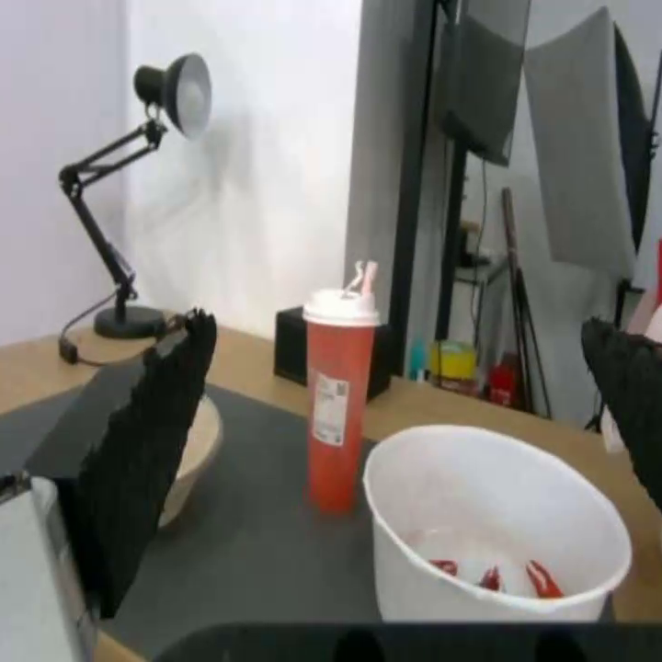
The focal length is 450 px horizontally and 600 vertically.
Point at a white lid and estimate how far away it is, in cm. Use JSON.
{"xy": [328, 306], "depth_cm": 48.5}
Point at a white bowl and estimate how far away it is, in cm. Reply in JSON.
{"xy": [473, 497], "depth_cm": 50.5}
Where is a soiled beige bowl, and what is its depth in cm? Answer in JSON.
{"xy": [206, 433], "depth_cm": 52.1}
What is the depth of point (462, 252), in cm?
220.9
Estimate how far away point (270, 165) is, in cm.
103.5
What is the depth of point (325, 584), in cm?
43.2
